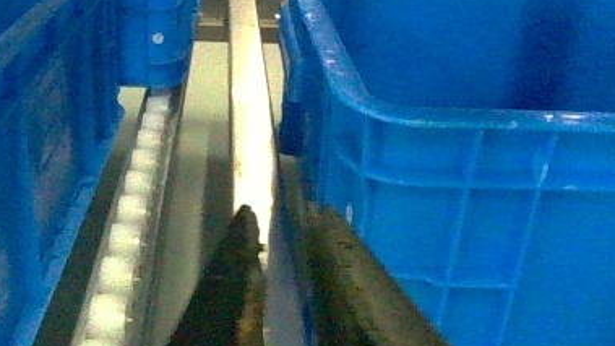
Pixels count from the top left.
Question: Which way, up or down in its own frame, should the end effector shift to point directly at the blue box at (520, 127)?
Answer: Down

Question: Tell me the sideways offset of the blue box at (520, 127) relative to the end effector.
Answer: Right: 9.6 cm

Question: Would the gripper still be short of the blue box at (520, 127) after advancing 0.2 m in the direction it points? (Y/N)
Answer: N

